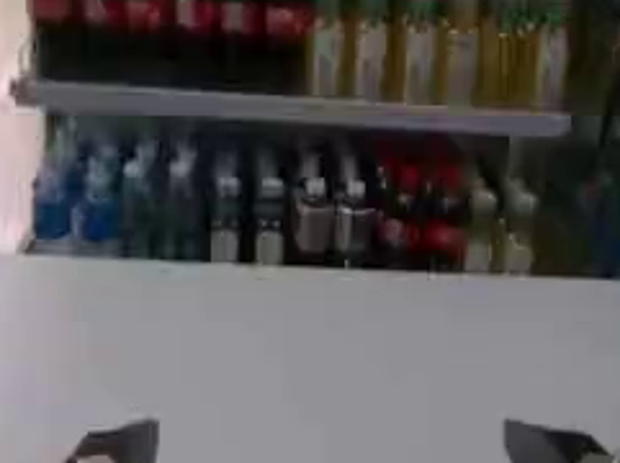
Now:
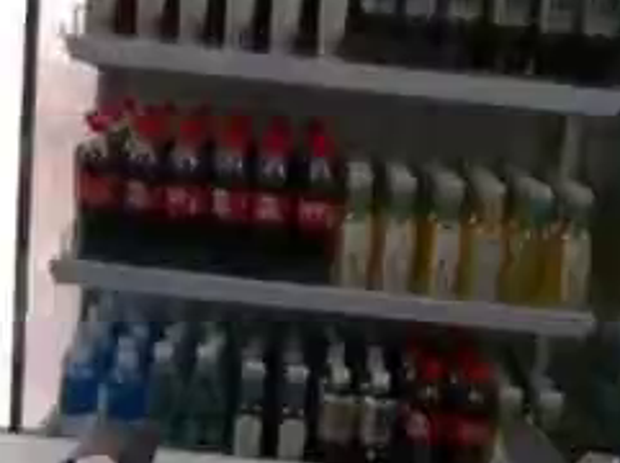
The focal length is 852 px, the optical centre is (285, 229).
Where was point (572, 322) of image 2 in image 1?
[546, 124]
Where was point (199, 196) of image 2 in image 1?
[161, 7]
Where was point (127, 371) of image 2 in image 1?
[99, 193]
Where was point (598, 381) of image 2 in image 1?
[570, 182]
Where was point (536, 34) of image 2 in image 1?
out of view
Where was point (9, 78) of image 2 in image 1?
out of view
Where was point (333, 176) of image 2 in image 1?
out of view
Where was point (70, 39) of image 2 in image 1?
out of view
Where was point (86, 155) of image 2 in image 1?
out of view
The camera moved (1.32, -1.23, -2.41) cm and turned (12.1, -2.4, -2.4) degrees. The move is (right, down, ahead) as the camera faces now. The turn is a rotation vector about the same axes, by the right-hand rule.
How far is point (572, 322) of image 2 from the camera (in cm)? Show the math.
In image 1: (546, 124)
Lens distortion: small
Without the rotation = (546, 124) rotated by (-12.1, 2.4, 2.4) degrees = (585, 316)
Parallax in x = 585 - 572 = 13 px
Pixels from centre = 585 - 285 = 300 px
Depth = (focal length * move right - pixels from centre * move ahead) / parallax = (852 * 1.32 - 300 * (-2.41)) / 13 = (1124.64 - (-723)) / 13 = 1847.64 / 13 = 142.1 cm
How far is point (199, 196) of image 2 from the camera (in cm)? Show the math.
In image 1: (161, 7)
Lens distortion: small
Without the rotation = (161, 7) rotated by (-12.1, 2.4, 2.4) degrees = (206, 188)
Parallax in y = 188 - 196 = -8 px, too small to triangulate
Estimated depth ~ 138.0 cm
